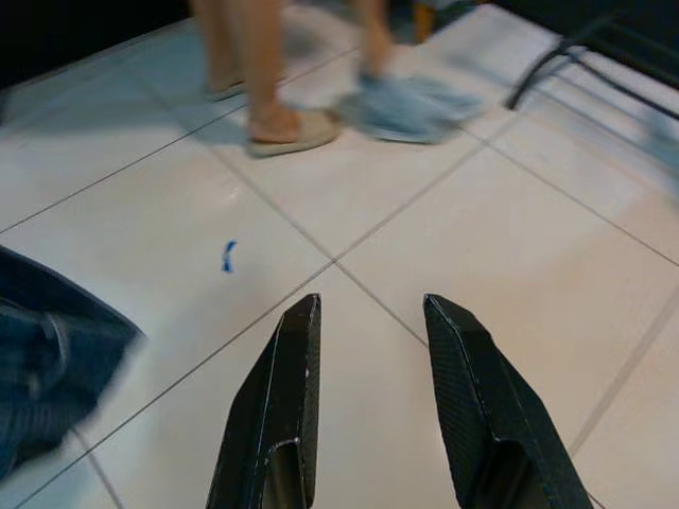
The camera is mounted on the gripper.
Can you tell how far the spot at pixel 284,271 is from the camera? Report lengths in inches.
The camera is 34.7 inches from the spot at pixel 284,271.
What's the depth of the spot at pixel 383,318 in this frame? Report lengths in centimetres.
Approximately 83.4 centimetres.
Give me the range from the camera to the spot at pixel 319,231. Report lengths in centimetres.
The camera is 93.4 centimetres from the spot at pixel 319,231.
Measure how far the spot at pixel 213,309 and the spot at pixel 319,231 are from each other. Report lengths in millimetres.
Estimated: 270 millimetres.
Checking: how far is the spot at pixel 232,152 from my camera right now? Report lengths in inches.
I'd estimate 41.7 inches.
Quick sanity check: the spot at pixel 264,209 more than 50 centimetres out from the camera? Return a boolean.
True
